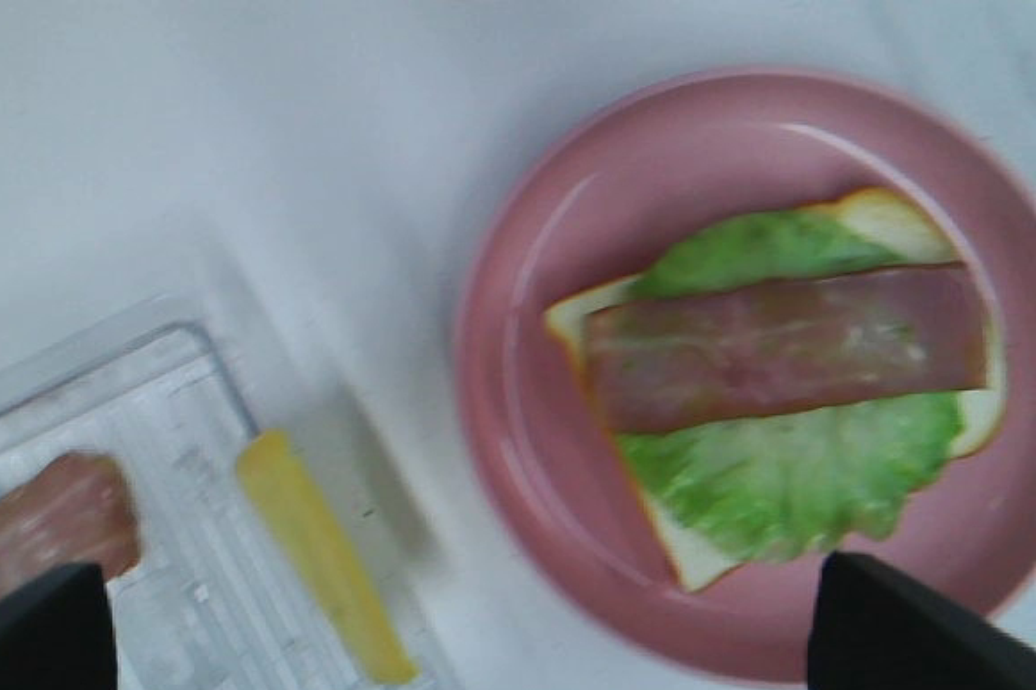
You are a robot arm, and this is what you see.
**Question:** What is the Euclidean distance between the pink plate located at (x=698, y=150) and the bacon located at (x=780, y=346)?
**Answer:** 7.7 cm

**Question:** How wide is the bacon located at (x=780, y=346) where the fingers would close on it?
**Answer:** 4.3 cm

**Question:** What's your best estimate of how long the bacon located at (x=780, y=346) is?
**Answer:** 12.4 cm

